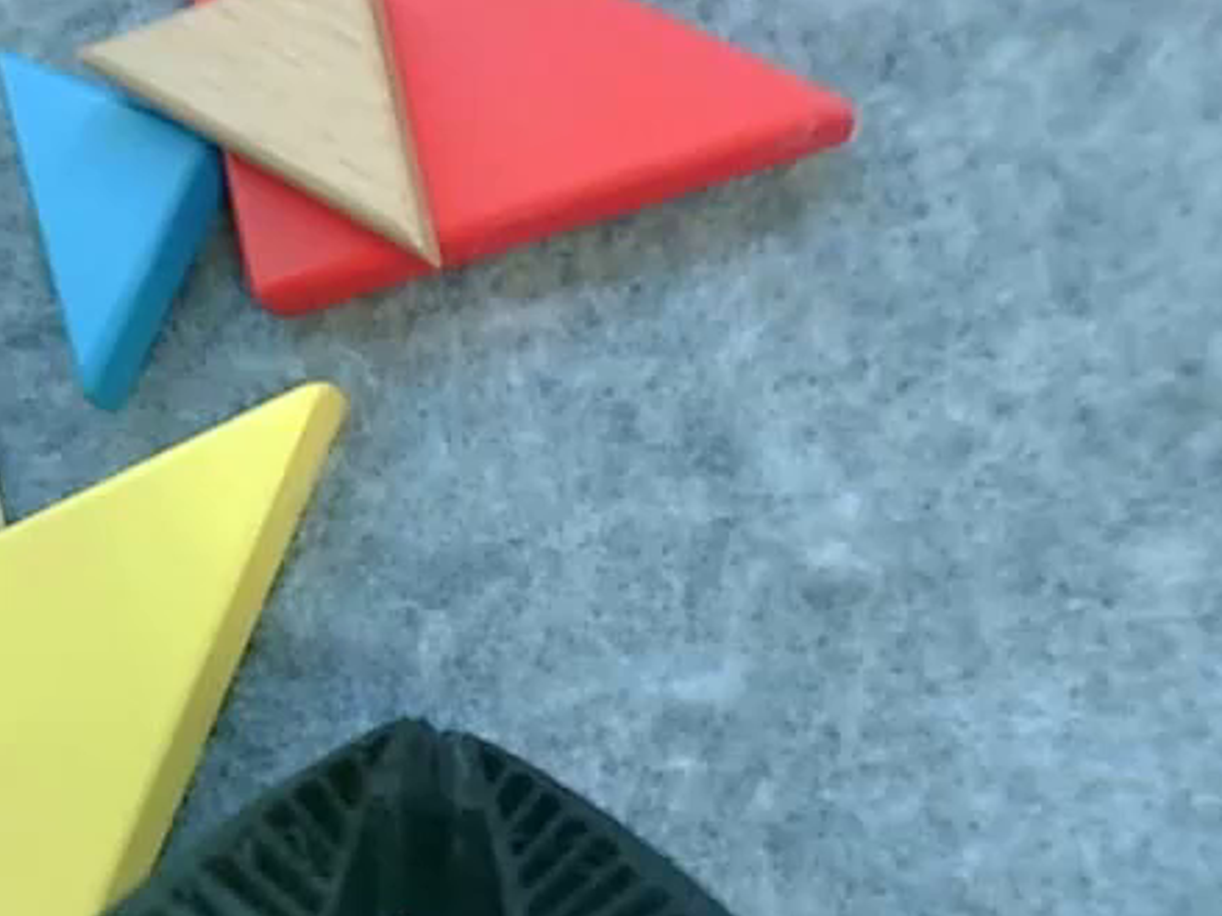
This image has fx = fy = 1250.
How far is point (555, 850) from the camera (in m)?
0.10
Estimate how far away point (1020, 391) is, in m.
0.13
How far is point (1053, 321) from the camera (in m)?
0.13
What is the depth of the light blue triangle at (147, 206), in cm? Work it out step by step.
Physical span ≈ 2.2 cm
Edge pixels: (40, 234), (221, 187)
Span in pixels = sqrt((221 - 40)^2 + (234 - 187)^2) = 187 px
Depth = focal length * physical span / span in pixels = 1250 * 2.2 / 187 = 14.7 cm
